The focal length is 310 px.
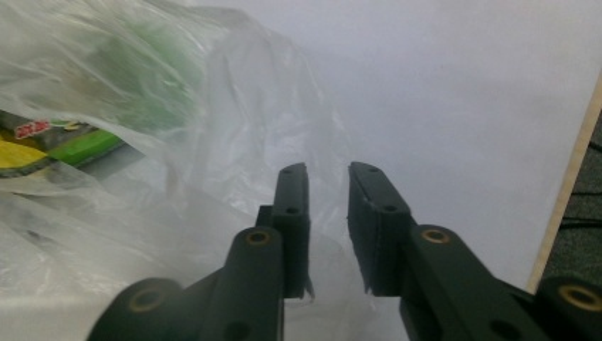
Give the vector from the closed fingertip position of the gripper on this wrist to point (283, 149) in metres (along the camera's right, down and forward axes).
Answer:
(-0.020, -0.019, 0.081)

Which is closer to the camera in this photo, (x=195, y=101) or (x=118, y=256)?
(x=118, y=256)

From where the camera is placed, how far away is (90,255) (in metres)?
0.171

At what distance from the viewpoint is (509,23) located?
202mm

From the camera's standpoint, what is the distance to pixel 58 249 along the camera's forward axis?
6.78 inches

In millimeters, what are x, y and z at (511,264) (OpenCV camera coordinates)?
(105, 47, 153)

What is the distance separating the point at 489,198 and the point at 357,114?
8.8 centimetres

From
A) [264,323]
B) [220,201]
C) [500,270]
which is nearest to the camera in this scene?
[264,323]

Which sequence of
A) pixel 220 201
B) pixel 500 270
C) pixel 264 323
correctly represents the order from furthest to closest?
pixel 220 201, pixel 500 270, pixel 264 323

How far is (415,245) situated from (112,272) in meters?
0.167

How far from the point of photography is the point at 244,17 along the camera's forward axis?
0.759 feet

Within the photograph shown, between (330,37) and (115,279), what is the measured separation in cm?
20.3

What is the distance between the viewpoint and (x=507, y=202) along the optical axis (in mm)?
163

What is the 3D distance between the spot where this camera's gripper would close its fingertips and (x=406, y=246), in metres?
0.045

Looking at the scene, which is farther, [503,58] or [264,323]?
[503,58]

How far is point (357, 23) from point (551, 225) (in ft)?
0.564

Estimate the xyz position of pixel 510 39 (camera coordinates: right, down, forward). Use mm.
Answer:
(136, -85, 198)

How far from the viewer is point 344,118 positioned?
195 mm

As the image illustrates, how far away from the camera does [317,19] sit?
0.744 ft

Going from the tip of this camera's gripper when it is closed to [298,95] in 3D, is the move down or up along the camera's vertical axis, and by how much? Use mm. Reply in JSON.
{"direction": "up", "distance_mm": 55}

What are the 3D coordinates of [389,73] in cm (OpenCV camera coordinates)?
(5.8, -6.4, 20.2)

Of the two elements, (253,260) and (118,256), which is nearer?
(253,260)

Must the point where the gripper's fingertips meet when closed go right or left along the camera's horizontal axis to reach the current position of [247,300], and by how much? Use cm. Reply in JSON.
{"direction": "left", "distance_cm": 1.8}

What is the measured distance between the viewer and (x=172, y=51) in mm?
213

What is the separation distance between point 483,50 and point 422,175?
9.6cm

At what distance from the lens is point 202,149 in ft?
0.639

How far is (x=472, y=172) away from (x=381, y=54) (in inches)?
3.81
